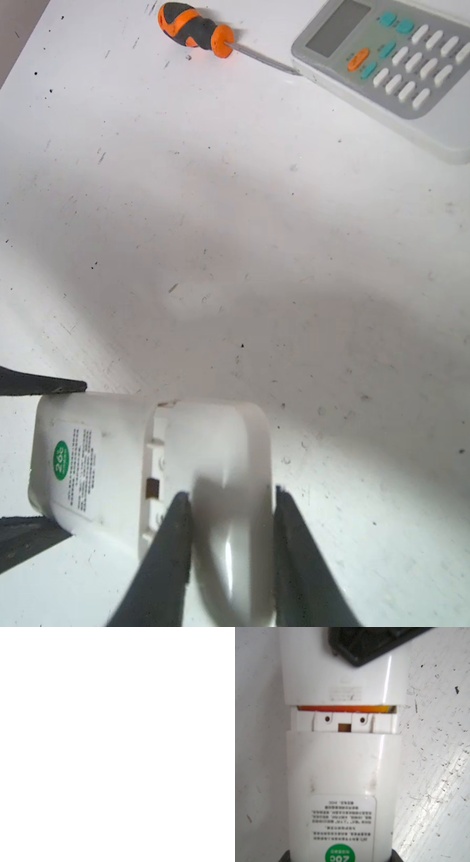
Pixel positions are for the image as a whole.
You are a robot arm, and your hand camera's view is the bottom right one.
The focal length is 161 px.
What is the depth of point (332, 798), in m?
0.074
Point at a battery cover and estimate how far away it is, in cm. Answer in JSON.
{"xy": [344, 675], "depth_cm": 6.7}
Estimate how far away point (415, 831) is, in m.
0.143
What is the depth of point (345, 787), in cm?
7.3
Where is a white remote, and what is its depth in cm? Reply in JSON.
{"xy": [341, 769], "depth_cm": 7.2}
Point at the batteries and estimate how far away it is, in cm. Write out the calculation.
Position in the image: (344, 709)
Edge pixels: (297, 709), (396, 709)
Size in the image = 396 − 297 = 99 px
Physical size ≈ 4.6 cm
Distance = focal length × physical size ÷ size in the image = 161 × 4.6 ÷ 99 = 7.5 cm
